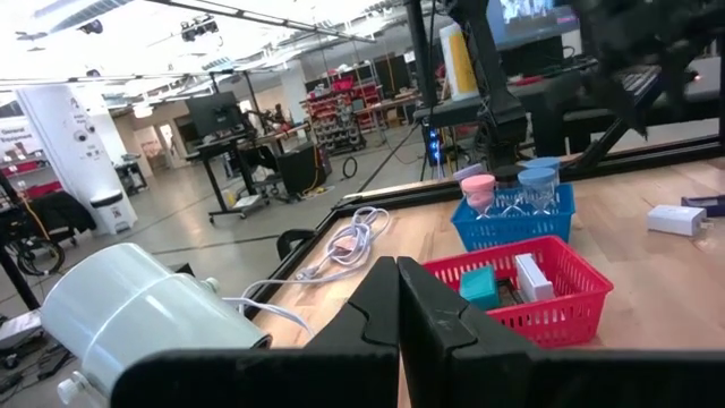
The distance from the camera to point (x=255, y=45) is 4756 mm.
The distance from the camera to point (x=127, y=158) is 4951 mm.
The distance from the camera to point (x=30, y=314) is 2677 mm.
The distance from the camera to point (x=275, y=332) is 453 mm.
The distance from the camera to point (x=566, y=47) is 1197 mm.
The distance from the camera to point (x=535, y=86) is 997 mm.
